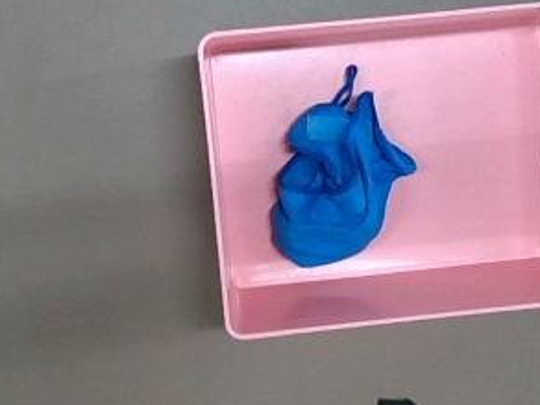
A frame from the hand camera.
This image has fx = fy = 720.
**From where this photo was taken, how far away is the surface at [539, 193]?**
That's 67.6 centimeters.

**Locate a blue wad and estimate the distance from the camera (cm).**
[335, 184], 63.2 centimeters

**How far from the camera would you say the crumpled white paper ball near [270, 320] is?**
I can't find the crumpled white paper ball in this picture.

**Find a can. Give the pixel, then the depth in cm.**
The camera can't see the can from here.

**How far back from the lens is the pink tub near [413, 313]?**
Depth: 60.1 centimeters.

**Would you say the surface at [372, 45] lies more than 30 centimeters from where the camera is?**
Yes

